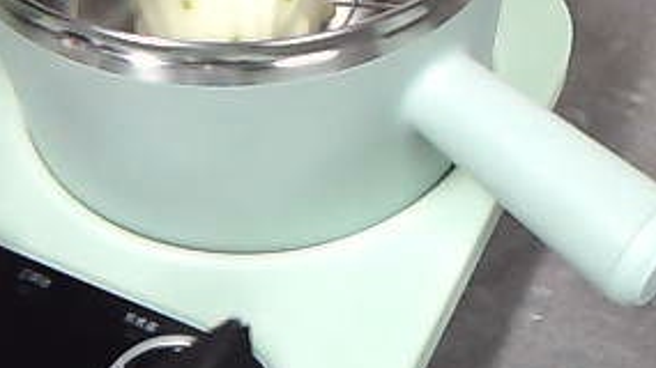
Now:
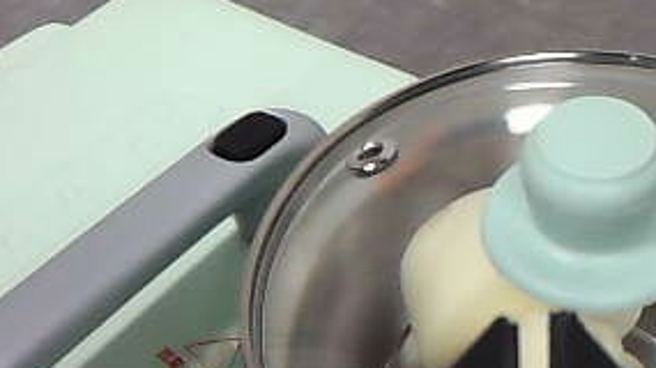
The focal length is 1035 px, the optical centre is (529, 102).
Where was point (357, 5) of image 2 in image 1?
out of view
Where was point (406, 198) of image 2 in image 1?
out of view
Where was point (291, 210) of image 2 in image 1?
out of view
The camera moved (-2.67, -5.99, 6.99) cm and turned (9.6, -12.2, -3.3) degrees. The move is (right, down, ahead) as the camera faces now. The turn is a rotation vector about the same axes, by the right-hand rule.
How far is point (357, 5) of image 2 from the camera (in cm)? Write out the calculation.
Match in image 1: out of view, so can't triangulate
Depth by eye ≈ 56.5 cm
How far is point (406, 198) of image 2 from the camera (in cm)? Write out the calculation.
Match in image 1: out of view, so can't triangulate
Depth by eye ≈ 28.2 cm
